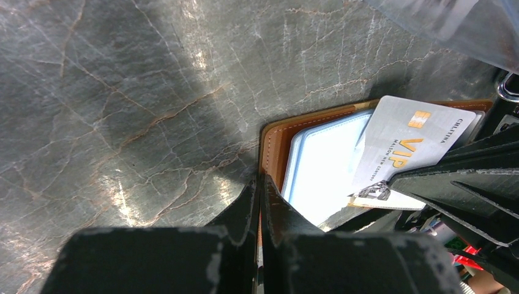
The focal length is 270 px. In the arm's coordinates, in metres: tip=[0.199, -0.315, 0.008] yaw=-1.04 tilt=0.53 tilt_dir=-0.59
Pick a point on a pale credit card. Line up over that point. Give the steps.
Pale credit card: pixel (413, 131)
Spot straight below the gripper: (258, 177)
Gap right in the image ~ 0.089 m
Gap up in the image ~ 0.020 m
Image right, in the arm's axes = (cos(yaw), sin(yaw)) = (cos(-1.04), sin(-1.04)) = (0.506, -0.862)
Image up, in the arm's axes = (-sin(yaw), cos(yaw)) = (0.862, 0.506)
Move = gap right * image right + gap up * image up = 0.089 * (0.506, -0.862) + 0.020 * (0.862, 0.506) = (0.062, -0.067) m
New position = tip + move = (0.199, -0.315) + (0.062, -0.067) = (0.261, -0.382) m
Length of the move = sqrt(0.062**2 + (-0.067)**2) = 0.091 m
Lined up to begin with (within 0.02 m)? 0.091 >= 0.02, so no
